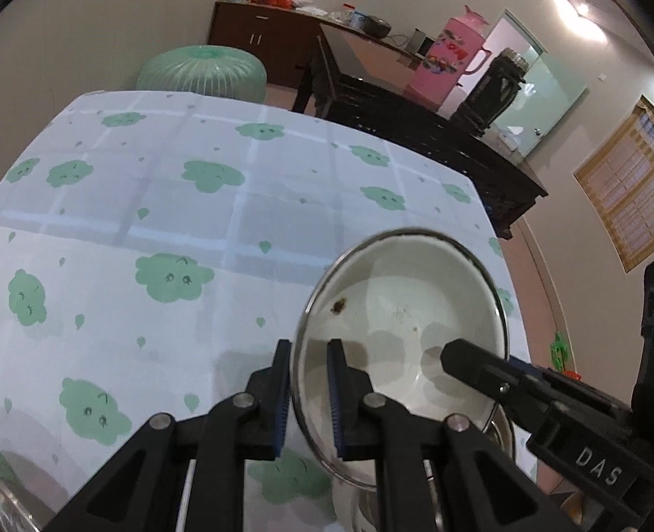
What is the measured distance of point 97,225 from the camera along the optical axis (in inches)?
7.36

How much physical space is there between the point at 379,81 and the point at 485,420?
73.9 centimetres

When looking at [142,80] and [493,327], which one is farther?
[142,80]

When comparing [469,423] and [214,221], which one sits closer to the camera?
[469,423]

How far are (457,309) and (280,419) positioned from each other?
10.1cm

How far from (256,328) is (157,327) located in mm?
79

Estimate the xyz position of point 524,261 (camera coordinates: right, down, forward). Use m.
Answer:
(1.908, -0.068, 2.134)

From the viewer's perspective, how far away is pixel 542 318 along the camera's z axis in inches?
72.30

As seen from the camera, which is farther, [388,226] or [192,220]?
[388,226]

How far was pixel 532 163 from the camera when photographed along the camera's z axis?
2.302 metres

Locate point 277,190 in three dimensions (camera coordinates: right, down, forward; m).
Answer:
(-0.053, -0.082, 0.284)

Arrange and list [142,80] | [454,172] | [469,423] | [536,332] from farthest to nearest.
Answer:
[536,332] → [142,80] → [454,172] → [469,423]

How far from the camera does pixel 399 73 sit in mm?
747

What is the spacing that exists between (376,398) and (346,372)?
0.017 m

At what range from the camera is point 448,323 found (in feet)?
0.433

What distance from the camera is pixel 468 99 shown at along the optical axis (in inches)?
27.34

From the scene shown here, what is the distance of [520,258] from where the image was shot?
6.946 feet

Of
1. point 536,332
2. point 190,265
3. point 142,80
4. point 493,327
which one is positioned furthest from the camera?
point 536,332

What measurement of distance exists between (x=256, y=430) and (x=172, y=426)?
25 mm

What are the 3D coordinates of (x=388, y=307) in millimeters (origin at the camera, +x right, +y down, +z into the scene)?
(31, 21, 136)

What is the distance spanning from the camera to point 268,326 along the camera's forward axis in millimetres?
209

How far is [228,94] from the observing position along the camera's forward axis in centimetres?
79.8

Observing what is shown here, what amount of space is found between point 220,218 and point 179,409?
171 millimetres
